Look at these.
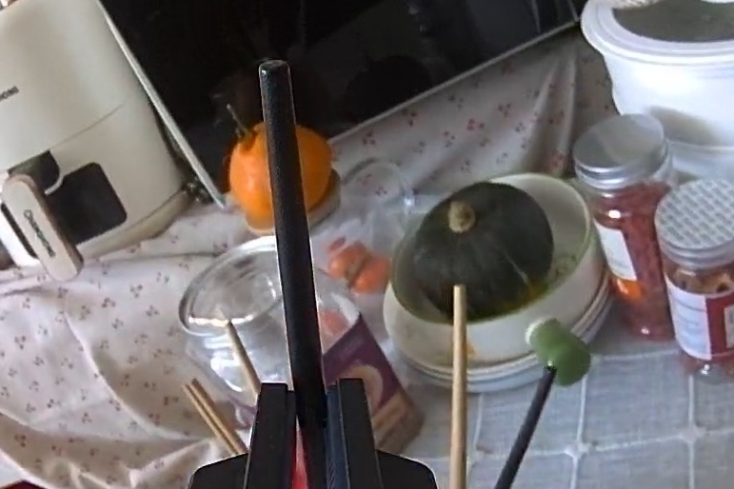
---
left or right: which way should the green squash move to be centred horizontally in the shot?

left

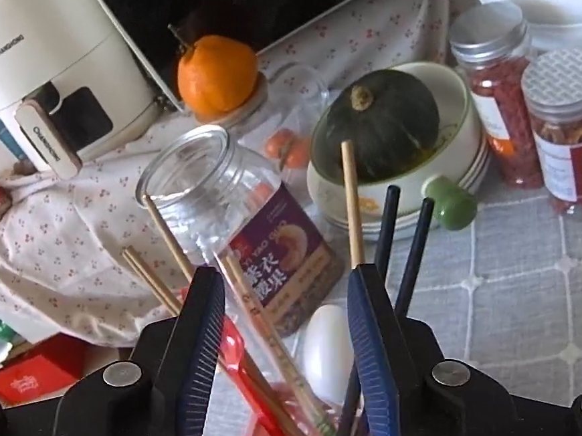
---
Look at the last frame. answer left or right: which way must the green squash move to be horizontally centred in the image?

left

